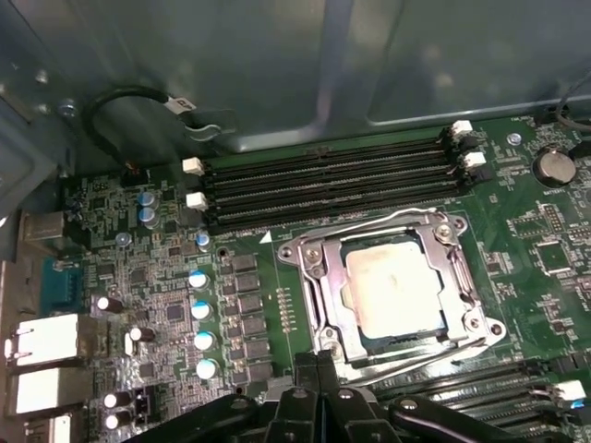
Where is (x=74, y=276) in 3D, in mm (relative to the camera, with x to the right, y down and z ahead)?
(-107, 25, 177)

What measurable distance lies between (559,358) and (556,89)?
5.93 inches

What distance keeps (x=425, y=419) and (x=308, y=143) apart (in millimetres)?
154

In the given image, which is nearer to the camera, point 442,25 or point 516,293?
point 442,25

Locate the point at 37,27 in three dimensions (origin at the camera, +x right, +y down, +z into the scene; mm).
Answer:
(-85, -66, 121)

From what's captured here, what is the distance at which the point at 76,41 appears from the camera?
0.129m

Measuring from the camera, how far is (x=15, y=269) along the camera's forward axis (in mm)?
152

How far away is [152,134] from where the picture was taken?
18.1cm

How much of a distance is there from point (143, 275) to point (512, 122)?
0.756 feet

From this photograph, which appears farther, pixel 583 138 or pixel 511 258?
pixel 583 138

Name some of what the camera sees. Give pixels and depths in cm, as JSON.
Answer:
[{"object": "cpu cover", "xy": [319, 278], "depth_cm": 18.1}, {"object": "green motherboard", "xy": [158, 305], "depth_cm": 17.7}]

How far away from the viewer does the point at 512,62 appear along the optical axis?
180mm

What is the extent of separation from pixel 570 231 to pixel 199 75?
8.16 inches

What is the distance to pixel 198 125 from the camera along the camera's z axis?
7.32 inches

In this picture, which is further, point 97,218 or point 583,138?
point 583,138

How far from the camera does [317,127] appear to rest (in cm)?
20.5

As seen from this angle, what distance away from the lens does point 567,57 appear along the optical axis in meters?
0.185

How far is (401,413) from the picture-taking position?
0.328 feet
